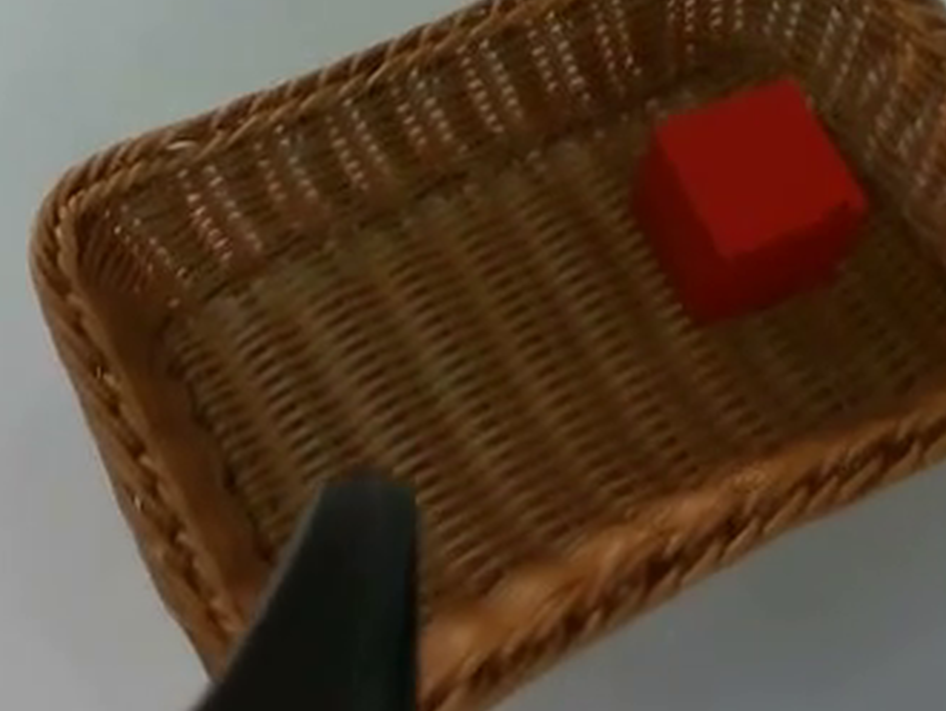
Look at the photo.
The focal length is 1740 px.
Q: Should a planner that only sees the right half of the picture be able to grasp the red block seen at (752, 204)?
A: yes
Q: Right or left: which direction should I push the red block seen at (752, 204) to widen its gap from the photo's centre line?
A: right
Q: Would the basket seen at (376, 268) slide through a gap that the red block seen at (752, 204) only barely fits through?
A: no
